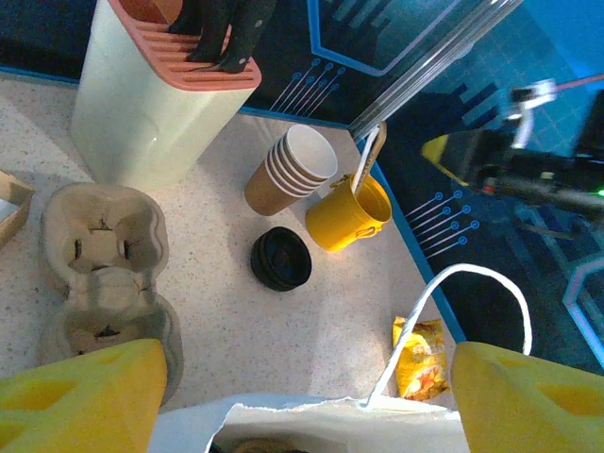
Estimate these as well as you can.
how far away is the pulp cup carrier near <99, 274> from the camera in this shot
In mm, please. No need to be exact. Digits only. 320
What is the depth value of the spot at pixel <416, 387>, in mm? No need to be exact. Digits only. 573
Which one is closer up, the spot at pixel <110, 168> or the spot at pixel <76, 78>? spot at pixel <110, 168>
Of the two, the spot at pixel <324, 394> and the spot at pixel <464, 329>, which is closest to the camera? spot at pixel <324, 394>
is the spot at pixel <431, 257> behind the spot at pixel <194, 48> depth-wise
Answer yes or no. yes
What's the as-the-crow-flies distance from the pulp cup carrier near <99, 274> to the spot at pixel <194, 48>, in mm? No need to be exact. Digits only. 222
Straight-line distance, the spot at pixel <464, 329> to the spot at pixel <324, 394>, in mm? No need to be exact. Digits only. 442
